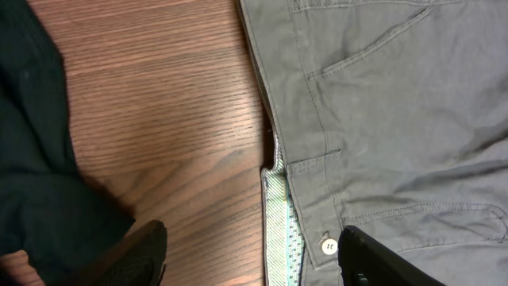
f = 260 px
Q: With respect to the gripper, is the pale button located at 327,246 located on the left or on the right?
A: Right
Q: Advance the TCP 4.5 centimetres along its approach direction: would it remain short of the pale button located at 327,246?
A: Yes
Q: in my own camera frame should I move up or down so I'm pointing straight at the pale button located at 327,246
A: Down
